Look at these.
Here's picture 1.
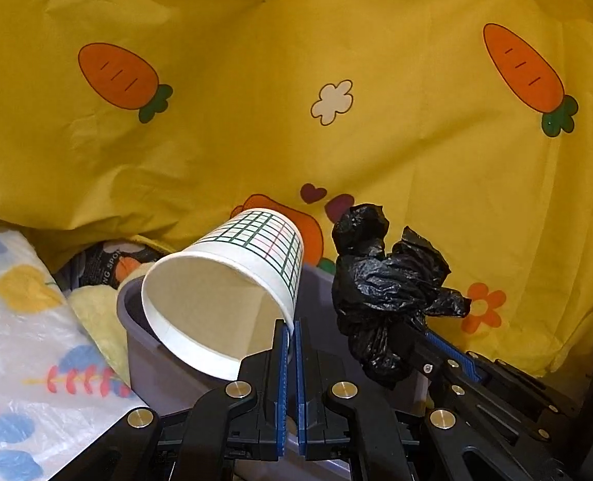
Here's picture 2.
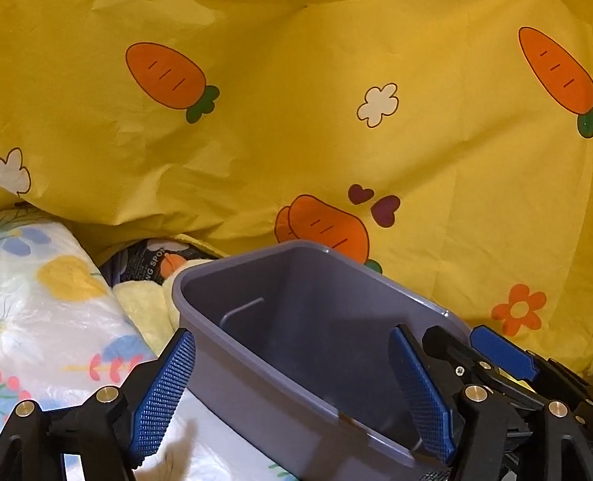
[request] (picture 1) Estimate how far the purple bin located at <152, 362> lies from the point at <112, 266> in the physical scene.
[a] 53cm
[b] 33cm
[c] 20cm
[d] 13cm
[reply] b
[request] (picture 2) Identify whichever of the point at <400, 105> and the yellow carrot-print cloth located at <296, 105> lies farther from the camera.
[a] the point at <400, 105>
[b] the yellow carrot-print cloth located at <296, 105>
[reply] b
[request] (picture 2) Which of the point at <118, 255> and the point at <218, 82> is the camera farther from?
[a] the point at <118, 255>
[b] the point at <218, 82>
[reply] a
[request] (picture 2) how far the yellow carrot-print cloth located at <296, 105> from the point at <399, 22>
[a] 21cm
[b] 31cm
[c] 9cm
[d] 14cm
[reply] a
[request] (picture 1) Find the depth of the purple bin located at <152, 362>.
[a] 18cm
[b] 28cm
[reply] a
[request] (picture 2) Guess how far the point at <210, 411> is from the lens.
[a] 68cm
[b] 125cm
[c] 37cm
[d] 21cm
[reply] d
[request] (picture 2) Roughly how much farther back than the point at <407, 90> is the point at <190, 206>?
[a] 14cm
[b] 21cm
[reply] a
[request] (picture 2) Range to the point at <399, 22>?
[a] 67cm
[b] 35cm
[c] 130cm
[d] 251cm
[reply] b
